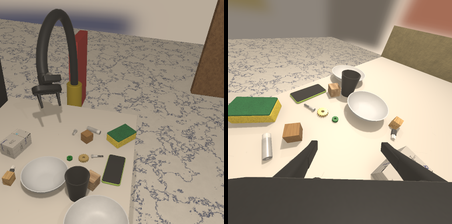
Operator: From this vantage point, how far off is the block at [293, 132]?
Robot: around 21.2 centimetres
Operator: The bowl at [367, 106] or the gear at [321, 111], farther from camera?
Robot: the bowl
Operator: What's the distance from my viewpoint to the plug at [393, 134]?
Robot: around 28.2 centimetres
